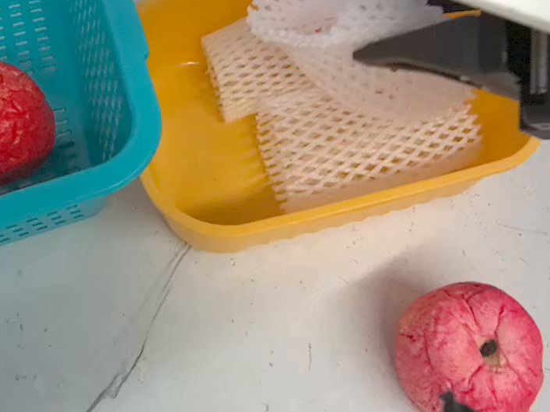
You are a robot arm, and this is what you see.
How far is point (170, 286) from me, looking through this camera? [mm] about 317 millimetres
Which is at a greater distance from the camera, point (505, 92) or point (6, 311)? point (6, 311)
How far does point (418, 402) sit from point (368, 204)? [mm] about 97 millimetres
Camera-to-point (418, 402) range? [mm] about 290 millimetres
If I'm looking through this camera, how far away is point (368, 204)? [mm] about 282 millimetres
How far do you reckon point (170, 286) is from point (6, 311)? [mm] about 94 millimetres
